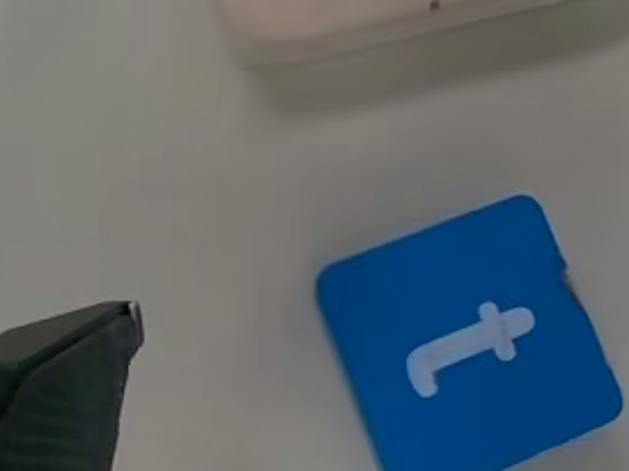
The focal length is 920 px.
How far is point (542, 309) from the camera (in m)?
0.128
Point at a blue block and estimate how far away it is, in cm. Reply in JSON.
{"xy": [471, 352], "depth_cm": 12.5}
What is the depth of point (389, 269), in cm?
12.9
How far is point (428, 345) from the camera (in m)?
0.125
